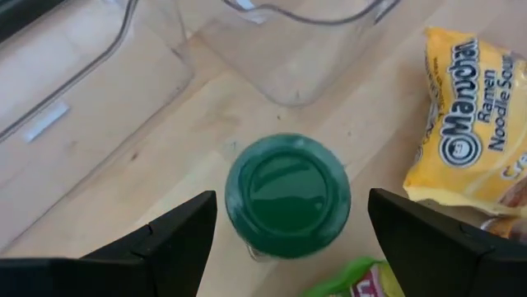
Best lateral move for the gripper to line up with the yellow ramen packet: right.
The yellow ramen packet is the target; the vertical direction the green-lidded jar needs to travel in the image is up.
To reach the green-lidded jar, the yellow ramen packet would have to move horizontally in the image, toward the left.
Pushing the yellow ramen packet to the green-lidded jar moves it, in depth from the camera, closer
